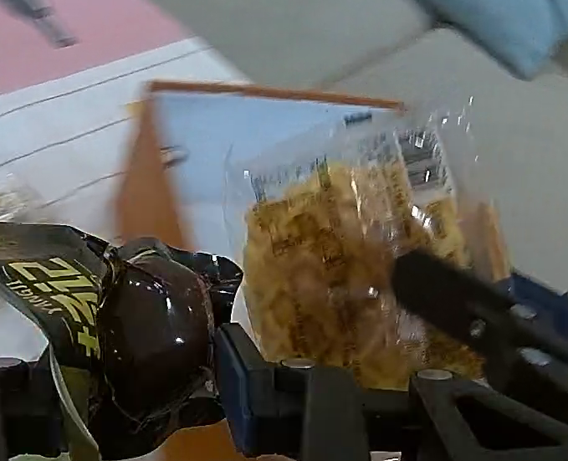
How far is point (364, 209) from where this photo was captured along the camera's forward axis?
20.8 centimetres

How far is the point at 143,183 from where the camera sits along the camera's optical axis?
0.373 metres

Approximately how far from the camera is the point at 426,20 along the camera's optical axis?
860 millimetres

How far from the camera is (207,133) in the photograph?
0.423m

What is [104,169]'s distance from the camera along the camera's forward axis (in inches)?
18.37

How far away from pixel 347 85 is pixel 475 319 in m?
0.538

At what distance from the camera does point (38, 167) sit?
443mm

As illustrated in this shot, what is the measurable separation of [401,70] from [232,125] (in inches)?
15.04

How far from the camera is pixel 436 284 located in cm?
18.6

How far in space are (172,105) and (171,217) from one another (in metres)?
0.096

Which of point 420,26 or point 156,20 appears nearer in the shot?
point 156,20

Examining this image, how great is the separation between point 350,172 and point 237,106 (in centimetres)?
22.0

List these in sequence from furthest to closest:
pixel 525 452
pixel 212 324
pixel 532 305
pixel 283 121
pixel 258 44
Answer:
pixel 258 44, pixel 283 121, pixel 532 305, pixel 212 324, pixel 525 452

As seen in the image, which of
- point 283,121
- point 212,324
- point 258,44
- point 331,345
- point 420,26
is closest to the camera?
point 212,324

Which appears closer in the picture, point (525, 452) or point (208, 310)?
point (525, 452)

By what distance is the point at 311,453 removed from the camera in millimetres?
78

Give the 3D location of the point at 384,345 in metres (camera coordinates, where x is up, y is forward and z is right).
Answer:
(-0.038, 0.204, 0.034)

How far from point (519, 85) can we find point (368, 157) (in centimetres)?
69.8

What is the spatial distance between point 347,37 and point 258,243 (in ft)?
1.910

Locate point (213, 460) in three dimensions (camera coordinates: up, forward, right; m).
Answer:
(-0.111, 0.286, -0.030)

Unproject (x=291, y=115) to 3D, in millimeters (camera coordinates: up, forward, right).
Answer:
(81, 439, 6)

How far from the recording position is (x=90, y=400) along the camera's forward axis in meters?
0.122

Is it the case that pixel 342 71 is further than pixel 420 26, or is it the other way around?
pixel 420 26
